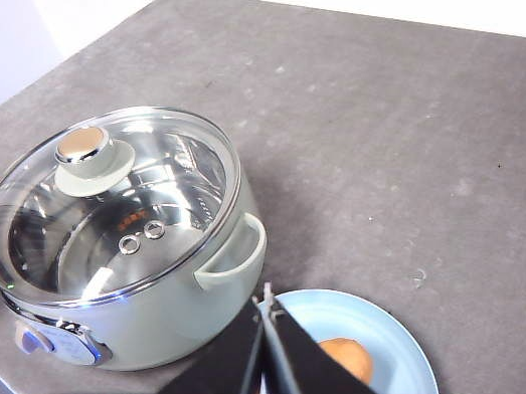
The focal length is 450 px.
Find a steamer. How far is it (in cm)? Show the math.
Location: (151, 305)
Opposite edges: (5, 301), (247, 181)
Span in the image = √((247 - 5)² + (301 - 181)²) = 270 px
Real span ≈ 22.1 cm
Distance from the camera = focal length × real span / span in the image = 450 × 22.1 / 270 = 36.8 cm
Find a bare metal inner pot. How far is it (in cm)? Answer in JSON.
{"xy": [86, 235], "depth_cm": 50.0}
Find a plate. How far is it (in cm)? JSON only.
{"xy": [392, 346], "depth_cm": 40.6}
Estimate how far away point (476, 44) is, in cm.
69.7
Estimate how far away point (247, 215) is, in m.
0.39
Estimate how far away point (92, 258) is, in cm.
49.9
